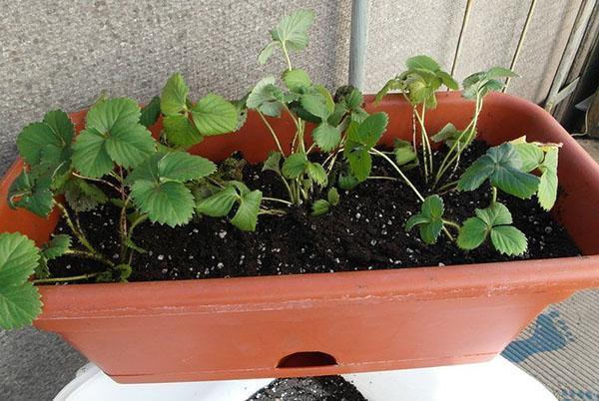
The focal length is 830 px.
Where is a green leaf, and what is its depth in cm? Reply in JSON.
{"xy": [112, 138], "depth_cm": 66.5}
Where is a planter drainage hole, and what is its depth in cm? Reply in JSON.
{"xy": [306, 360], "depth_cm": 77.7}
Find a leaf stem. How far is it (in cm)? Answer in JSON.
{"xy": [66, 278], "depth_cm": 69.3}
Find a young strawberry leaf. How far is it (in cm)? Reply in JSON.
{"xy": [167, 186], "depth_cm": 65.6}
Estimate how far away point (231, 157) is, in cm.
83.8
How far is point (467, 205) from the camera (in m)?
0.817
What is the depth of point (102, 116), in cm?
67.4
